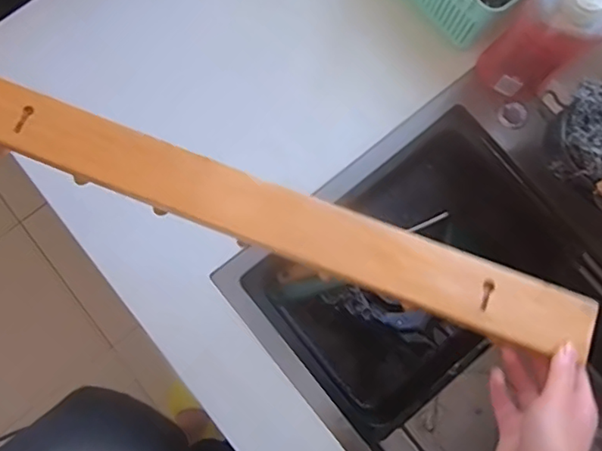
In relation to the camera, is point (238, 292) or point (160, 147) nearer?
point (160, 147)

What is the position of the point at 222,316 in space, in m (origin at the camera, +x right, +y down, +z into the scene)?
(-0.090, 0.104, 0.629)

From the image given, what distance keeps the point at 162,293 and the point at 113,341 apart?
0.796 meters

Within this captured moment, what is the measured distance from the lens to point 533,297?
47.3 centimetres

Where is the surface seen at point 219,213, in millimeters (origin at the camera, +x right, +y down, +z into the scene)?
(-69, -10, 472)

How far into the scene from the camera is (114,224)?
60.9cm

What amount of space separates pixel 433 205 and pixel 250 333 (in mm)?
306

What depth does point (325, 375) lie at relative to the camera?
26.66 inches

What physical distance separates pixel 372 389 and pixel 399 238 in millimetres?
333

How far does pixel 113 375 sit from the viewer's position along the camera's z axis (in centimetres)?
131.1

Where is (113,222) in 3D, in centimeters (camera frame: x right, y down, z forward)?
(-20.8, -0.3, 60.9)

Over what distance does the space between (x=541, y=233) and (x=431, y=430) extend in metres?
0.330

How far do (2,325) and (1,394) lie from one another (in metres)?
0.159

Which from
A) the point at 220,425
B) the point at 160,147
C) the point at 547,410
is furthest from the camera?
the point at 220,425

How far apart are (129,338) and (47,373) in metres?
0.204

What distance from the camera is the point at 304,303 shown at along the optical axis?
738 mm

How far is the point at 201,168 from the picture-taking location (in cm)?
46.3

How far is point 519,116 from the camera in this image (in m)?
0.693

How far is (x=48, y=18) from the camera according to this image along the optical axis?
0.716 m

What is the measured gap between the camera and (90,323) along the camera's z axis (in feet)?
4.393

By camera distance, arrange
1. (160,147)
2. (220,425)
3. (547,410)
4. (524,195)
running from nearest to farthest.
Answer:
(547,410) → (160,147) → (220,425) → (524,195)

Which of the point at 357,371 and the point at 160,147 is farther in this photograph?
the point at 357,371

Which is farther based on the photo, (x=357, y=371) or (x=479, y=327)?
(x=357, y=371)
